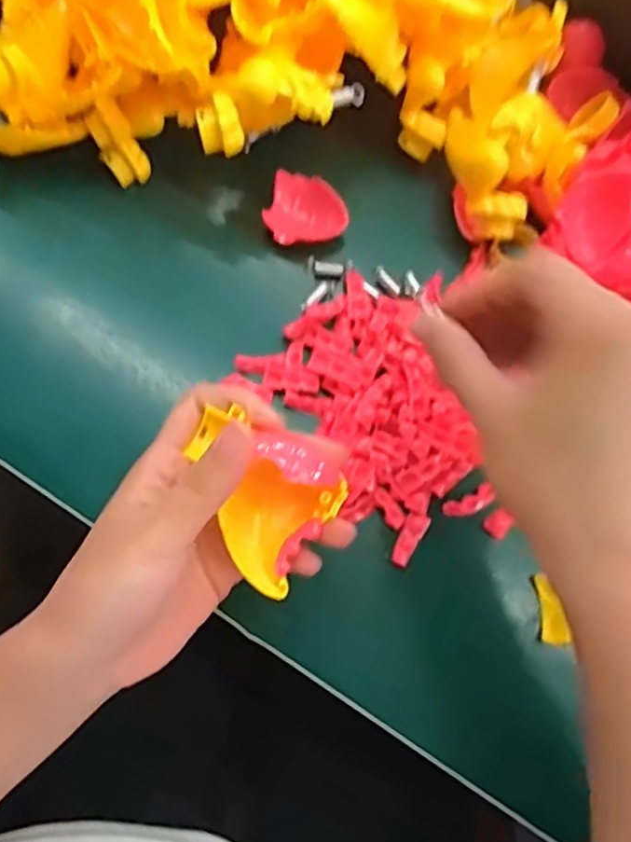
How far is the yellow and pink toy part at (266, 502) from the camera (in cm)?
27.4
